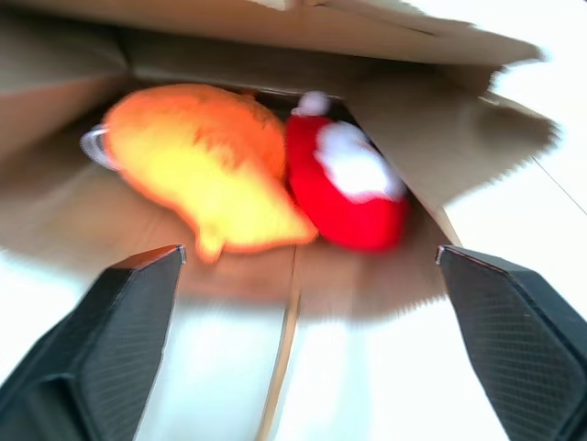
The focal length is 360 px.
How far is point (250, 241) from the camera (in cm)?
15.8
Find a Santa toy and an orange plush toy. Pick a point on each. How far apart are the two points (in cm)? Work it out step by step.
Santa toy: at (345, 186), depth ≈ 16.3 cm
Orange plush toy: at (198, 147), depth ≈ 15.5 cm
Gap in the image plane ≈ 6.6 cm
Depth gap = 16.3 - 15.5 = 0.8 cm
Total distance = √(gap in the image plane² + depth gap²) = √(6.6² + 0.8²) = 6.6 cm
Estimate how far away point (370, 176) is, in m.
0.16
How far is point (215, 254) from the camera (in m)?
0.18
